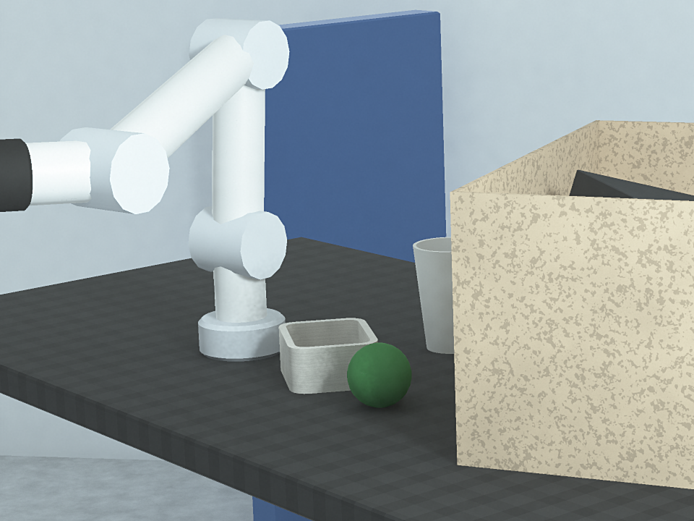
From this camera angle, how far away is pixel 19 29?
4.32 meters

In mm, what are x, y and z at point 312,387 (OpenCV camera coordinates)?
(-31, 115, 1777)

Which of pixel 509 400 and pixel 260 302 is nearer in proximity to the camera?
pixel 509 400

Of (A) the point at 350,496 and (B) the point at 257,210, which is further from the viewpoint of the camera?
(B) the point at 257,210

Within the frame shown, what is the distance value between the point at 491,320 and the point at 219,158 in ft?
1.47

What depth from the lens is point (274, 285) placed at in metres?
2.21

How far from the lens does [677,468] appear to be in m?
1.49

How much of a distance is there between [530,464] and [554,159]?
317 millimetres

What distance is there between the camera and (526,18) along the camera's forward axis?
408.2 centimetres

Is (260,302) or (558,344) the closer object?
(558,344)

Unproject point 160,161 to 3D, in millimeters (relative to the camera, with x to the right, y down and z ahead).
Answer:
(-151, -80, 1593)

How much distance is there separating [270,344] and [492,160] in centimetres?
231.3

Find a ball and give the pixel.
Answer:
(379, 375)

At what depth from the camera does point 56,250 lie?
14.481ft

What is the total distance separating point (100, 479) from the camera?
14.287 ft

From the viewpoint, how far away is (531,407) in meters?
1.53

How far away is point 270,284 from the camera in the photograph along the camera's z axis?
2214 mm

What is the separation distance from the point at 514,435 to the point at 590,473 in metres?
0.07
